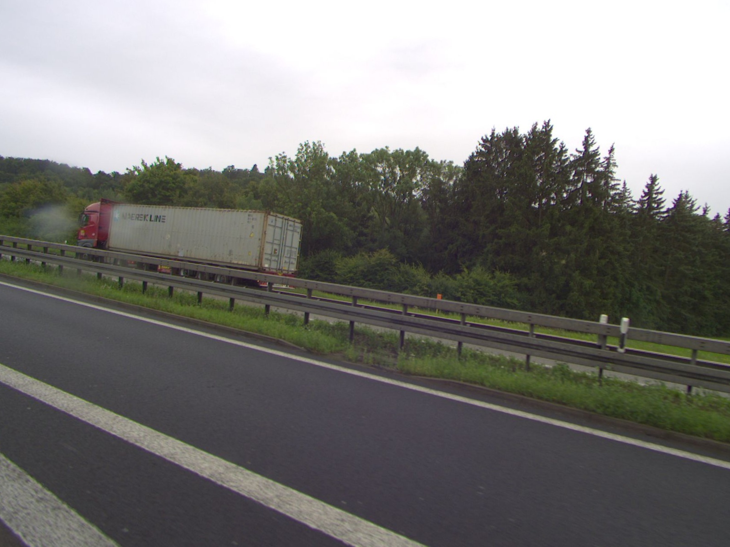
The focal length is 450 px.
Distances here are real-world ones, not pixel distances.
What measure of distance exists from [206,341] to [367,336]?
12.0ft

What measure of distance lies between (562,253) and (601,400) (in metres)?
38.2

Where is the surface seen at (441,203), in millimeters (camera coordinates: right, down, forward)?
(9812, -8497, 57128)

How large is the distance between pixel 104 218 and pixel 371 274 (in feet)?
76.8

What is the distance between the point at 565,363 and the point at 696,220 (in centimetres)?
4985

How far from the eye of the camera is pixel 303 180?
5394 centimetres

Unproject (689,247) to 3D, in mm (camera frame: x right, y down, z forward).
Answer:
(34806, -2654, 46400)

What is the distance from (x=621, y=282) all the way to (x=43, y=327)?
45.7 meters

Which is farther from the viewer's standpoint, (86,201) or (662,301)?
(86,201)

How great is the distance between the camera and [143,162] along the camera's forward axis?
45619mm

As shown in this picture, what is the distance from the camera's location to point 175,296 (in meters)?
14.8

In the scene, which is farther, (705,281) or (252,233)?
(705,281)

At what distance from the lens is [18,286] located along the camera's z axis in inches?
554

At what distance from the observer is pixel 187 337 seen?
900 cm

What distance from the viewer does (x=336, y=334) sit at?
10343mm

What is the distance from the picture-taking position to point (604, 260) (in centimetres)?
4099

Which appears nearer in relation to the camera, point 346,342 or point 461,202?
point 346,342

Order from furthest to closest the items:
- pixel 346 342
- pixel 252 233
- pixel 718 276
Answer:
pixel 718 276, pixel 252 233, pixel 346 342

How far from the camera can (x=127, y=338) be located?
8057 millimetres

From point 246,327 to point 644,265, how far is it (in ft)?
156

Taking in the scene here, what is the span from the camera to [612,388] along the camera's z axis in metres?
7.90

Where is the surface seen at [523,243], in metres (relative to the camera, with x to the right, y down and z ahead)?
(15.78, -2.89, 43.97)

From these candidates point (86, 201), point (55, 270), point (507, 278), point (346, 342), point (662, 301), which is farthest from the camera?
point (86, 201)
